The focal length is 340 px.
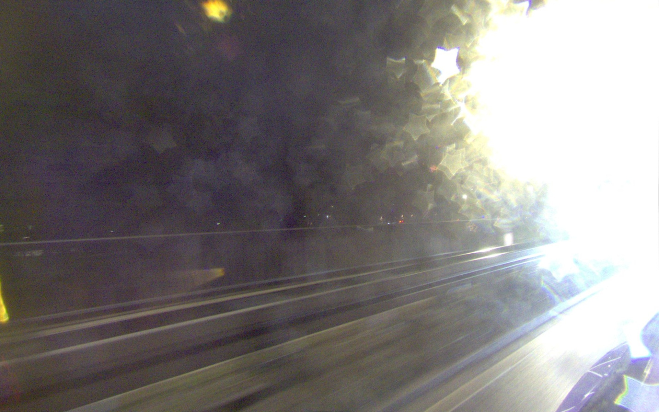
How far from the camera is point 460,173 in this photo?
423 inches

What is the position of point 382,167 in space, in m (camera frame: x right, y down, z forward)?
(2.54, -1.46, 15.11)

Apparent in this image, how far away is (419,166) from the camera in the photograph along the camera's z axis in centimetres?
1098

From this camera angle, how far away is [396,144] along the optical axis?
1513 centimetres

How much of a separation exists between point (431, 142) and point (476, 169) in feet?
5.98

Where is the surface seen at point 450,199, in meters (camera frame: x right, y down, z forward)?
(4.18, -0.09, 11.40)

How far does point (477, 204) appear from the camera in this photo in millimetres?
12084

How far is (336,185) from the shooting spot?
14.6m

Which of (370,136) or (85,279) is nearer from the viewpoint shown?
(370,136)

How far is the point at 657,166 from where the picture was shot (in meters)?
70.0

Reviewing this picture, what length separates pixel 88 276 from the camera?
62.6ft

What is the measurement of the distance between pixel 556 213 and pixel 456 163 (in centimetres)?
4174

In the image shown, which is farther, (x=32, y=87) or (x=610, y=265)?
(x=610, y=265)

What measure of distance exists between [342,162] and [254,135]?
6383cm

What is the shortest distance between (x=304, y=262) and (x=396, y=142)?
6.43 metres

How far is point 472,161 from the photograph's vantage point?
10306mm

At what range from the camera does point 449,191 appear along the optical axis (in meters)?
13.2

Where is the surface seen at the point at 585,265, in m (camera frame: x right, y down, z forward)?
(5.40, 1.26, 7.07)

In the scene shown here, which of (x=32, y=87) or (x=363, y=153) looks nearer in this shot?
(x=32, y=87)

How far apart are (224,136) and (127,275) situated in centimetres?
5265

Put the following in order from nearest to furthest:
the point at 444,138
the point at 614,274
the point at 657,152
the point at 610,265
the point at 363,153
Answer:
the point at 614,274 < the point at 610,265 < the point at 444,138 < the point at 363,153 < the point at 657,152

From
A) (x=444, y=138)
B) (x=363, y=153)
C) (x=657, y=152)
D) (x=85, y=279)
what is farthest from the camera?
(x=657, y=152)

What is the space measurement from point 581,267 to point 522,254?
9.07 ft
